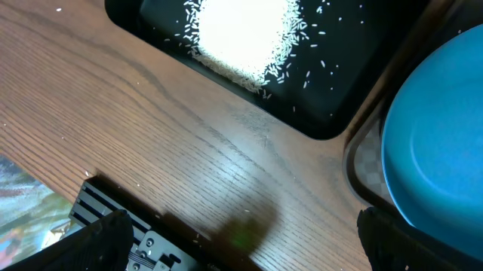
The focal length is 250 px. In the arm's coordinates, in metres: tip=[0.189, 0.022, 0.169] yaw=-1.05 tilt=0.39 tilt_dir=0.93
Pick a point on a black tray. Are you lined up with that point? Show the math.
Black tray: at (358, 45)
Going straight down, the gripper lands at: (269, 150)
Error right in the image ≈ 0.086 m
Error up in the image ≈ 0.110 m
Image right, in the arm's axes = (cos(yaw), sin(yaw)) = (cos(-1.05), sin(-1.05)) = (0.498, -0.867)
Image up, in the arm's axes = (-sin(yaw), cos(yaw)) = (0.867, 0.498)
Move = error right × image right + error up × image up = 0.086 × (0.498, -0.867) + 0.110 × (0.867, 0.498) = (0.138, -0.020) m
Target = tip + move = (0.189, 0.022) + (0.138, -0.020) = (0.327, 0.002) m
Distance to move = √(0.138² + (-0.020)²) = 0.139 m
Lined up (within 0.02 m)? 0.139 ≥ 0.02, so no
